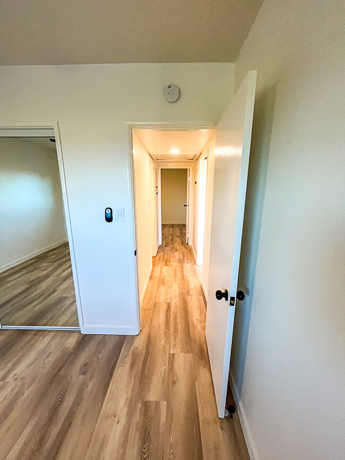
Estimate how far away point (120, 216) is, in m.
1.634
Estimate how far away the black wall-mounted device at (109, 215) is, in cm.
161.8
